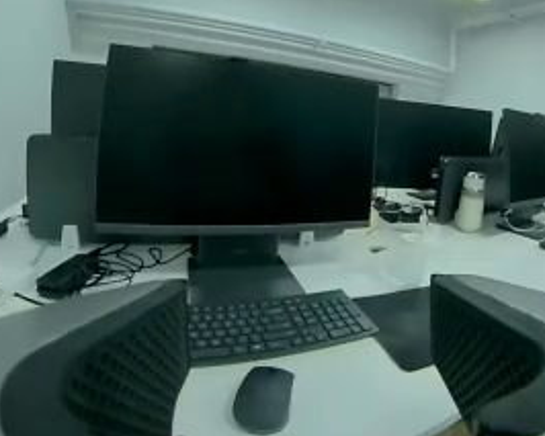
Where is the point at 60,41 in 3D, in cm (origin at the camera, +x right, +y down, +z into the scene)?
(-207.5, -148.5, 237.3)

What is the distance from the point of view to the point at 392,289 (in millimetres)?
630

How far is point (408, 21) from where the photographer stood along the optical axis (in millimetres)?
3501

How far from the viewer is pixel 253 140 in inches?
21.63

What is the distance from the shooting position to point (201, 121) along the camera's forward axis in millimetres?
516

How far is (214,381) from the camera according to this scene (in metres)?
0.399

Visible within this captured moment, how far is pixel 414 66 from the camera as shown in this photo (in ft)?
11.910

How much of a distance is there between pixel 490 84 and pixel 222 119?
453.1 centimetres

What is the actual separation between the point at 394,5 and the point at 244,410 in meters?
4.681

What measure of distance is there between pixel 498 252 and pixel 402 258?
0.403 meters

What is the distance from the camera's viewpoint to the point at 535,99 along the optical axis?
285.7cm

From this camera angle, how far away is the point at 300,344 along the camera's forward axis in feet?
1.501

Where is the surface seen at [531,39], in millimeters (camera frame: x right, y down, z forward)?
(3397, -2161, 2696)

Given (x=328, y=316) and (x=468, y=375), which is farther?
(x=328, y=316)

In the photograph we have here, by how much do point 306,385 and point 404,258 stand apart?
13.87 inches

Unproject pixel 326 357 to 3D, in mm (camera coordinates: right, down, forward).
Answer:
(73, 205, 451)

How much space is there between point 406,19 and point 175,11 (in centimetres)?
316.5

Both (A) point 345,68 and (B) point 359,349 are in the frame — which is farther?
(A) point 345,68

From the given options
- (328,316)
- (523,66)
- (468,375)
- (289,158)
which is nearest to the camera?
(468,375)

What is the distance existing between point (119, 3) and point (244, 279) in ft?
10.420

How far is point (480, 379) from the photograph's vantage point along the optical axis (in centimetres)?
6.9

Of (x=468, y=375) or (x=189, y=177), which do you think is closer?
(x=468, y=375)

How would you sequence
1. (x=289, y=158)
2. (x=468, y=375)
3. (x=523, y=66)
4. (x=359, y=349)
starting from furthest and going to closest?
(x=523, y=66) → (x=289, y=158) → (x=359, y=349) → (x=468, y=375)
